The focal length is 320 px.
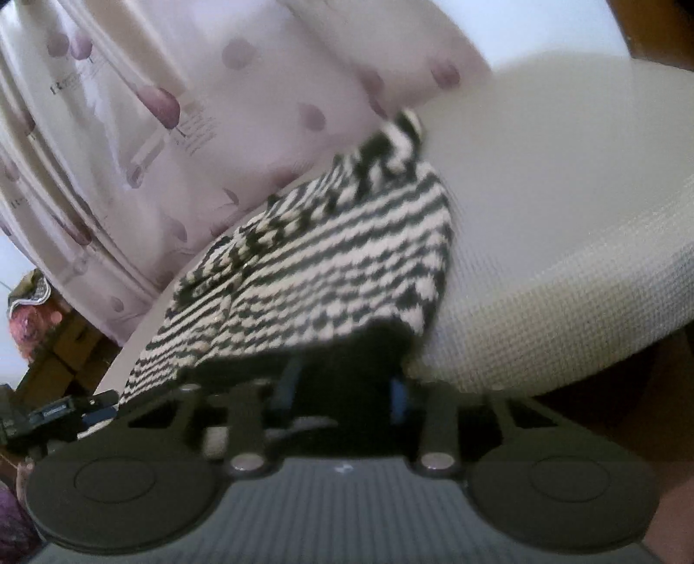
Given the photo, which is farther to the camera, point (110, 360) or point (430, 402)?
point (110, 360)

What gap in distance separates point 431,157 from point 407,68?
1.194 feet

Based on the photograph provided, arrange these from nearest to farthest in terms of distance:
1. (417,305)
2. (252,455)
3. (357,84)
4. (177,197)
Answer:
1. (252,455)
2. (417,305)
3. (357,84)
4. (177,197)

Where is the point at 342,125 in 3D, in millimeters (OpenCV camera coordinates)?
(-9, -361, 638)

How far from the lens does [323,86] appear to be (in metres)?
0.579

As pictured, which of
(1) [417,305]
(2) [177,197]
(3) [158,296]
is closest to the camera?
(1) [417,305]

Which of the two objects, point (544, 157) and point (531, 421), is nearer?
point (531, 421)

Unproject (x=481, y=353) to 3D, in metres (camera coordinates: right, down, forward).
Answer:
(0.061, 0.028, 0.136)

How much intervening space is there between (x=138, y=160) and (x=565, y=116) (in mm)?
933

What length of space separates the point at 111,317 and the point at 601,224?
1428 mm

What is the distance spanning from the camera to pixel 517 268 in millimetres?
147

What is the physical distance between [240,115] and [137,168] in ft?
1.188

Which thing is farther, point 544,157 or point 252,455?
point 544,157

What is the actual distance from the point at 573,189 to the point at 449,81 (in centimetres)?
53.6

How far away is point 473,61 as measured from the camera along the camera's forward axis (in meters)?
0.504

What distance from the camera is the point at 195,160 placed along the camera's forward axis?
0.657 m

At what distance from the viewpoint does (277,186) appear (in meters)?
0.731

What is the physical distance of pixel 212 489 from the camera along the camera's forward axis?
46 millimetres

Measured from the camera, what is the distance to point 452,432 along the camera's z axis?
2.59 inches

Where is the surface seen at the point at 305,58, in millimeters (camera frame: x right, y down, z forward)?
(-86, -478, 537)

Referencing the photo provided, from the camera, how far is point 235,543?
0.115 ft

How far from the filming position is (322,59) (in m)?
0.538

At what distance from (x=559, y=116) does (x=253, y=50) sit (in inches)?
23.72
